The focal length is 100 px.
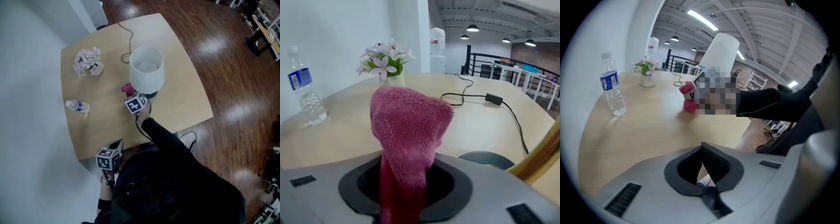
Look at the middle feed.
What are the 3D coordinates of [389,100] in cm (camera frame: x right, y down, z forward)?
(-2.2, -0.8, 6.9)

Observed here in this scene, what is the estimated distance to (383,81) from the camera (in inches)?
12.24

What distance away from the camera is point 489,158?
0.13m

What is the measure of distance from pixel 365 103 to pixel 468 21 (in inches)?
242.07

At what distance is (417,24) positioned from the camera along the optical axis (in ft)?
2.50

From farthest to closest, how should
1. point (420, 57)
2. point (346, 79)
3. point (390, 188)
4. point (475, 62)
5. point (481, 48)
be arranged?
1. point (481, 48)
2. point (475, 62)
3. point (420, 57)
4. point (346, 79)
5. point (390, 188)

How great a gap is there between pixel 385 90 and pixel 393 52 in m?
0.26

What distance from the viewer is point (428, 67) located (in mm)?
1401

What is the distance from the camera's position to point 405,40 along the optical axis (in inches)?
34.45

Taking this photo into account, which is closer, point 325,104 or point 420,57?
point 325,104

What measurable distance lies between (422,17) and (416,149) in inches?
52.10

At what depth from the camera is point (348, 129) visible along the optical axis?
0.20 m

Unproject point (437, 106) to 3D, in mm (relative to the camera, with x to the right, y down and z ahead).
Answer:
(12, -3, 66)

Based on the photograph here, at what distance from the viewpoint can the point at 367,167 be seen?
0.06m

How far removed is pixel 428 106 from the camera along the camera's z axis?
2.57 inches

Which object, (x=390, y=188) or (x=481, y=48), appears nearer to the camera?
(x=390, y=188)

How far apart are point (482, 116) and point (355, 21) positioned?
0.84 m

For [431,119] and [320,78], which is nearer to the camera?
[431,119]

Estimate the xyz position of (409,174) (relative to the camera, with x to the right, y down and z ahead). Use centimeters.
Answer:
(-0.7, 4.4, 6.3)

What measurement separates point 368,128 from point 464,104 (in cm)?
29.2

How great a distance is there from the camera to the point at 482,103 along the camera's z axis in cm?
30.9

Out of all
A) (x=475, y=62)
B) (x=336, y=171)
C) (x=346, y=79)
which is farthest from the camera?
(x=475, y=62)

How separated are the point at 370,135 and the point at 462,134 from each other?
0.20 metres
